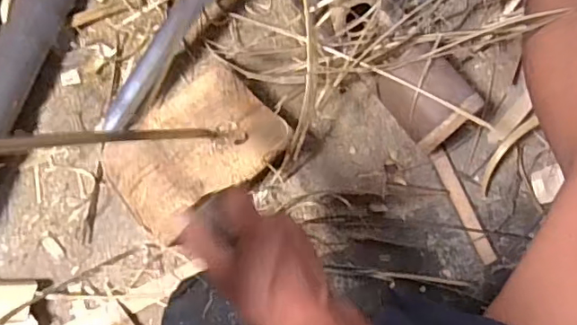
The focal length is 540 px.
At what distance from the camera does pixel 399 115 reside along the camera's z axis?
1.845ft

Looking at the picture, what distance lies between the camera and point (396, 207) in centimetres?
58.1

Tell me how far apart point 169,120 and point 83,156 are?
107mm

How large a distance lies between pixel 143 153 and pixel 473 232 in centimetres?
35.9

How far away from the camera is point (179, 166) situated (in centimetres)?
53.9

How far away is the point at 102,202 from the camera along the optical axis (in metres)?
0.577

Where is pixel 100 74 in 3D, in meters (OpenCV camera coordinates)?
(-0.195, -0.091, 0.590)

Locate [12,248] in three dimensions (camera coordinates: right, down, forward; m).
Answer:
(-0.278, 0.089, 0.566)

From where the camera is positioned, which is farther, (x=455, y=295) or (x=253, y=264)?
(x=455, y=295)

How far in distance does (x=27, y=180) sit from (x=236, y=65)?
0.245m

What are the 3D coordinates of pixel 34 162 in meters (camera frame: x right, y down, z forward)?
(-0.258, 0.002, 0.576)

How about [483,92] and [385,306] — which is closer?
[385,306]

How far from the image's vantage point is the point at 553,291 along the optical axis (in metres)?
0.412

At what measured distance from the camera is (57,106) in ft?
1.912

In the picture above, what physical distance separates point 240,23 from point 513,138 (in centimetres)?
32.1

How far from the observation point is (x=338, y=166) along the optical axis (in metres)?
0.587

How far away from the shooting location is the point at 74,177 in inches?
22.76

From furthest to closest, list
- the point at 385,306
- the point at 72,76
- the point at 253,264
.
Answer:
the point at 72,76 → the point at 385,306 → the point at 253,264

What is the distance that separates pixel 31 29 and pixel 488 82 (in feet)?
1.602

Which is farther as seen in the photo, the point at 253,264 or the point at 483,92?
the point at 483,92

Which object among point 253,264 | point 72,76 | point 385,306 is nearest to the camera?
point 253,264

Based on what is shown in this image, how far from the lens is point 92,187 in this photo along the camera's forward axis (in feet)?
1.900

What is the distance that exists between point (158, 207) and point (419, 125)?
0.273 metres
